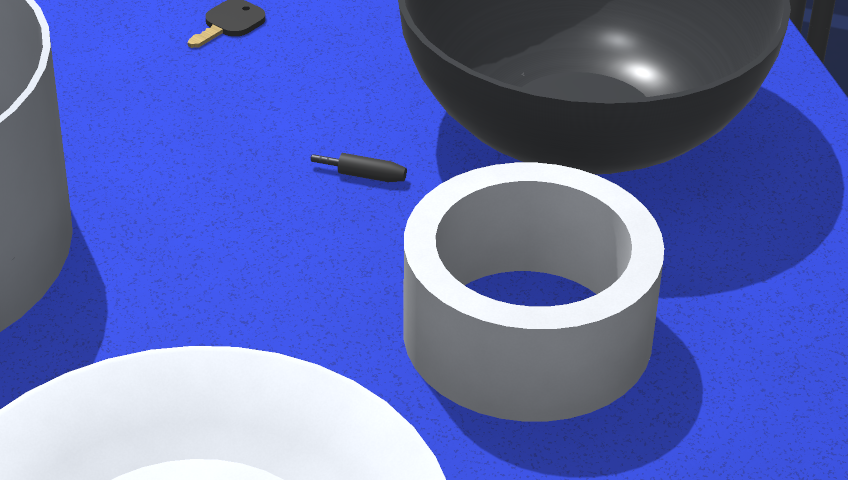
Query: Guess how far pixel column 781, row 69 is from the lens.
A) 311.5 centimetres
B) 162.5 centimetres
C) 84.8 centimetres
D) 597.2 centimetres
Result: C) 84.8 centimetres
Query: How far into the scene is the key at column 229, row 21, counting from the camera?
A) 23.5 centimetres
B) 87.0 centimetres
C) 167.2 centimetres
D) 45.2 centimetres
Result: B) 87.0 centimetres
Query: Which is closer: pixel column 161, row 398, the bowl at column 597, row 68?
A) pixel column 161, row 398
B) the bowl at column 597, row 68
Result: A) pixel column 161, row 398
Query: Compare pixel column 189, row 410 with the plug at column 364, row 167: which one is closer to the camera?
A) pixel column 189, row 410
B) the plug at column 364, row 167
Result: A) pixel column 189, row 410
Query: Next: pixel column 387, row 23 or pixel column 60, row 167, which is closer to the camera?
A) pixel column 60, row 167
B) pixel column 387, row 23
Result: A) pixel column 60, row 167
Query: Please report the distance between the lens and pixel column 76, row 475.
A) 62.8 centimetres
B) 268.1 centimetres
C) 129.8 centimetres
D) 30.4 centimetres
Result: A) 62.8 centimetres
Query: Compute the norm of the vector from the key at column 229, row 21 to the plug at column 364, row 167.
A) 25.3 centimetres
B) 8.2 centimetres
C) 14.5 centimetres
Result: C) 14.5 centimetres
Query: From pixel column 60, row 167, how far is the bowl at column 597, row 68?
A) 54.1 centimetres
B) 27.1 centimetres
Result: B) 27.1 centimetres
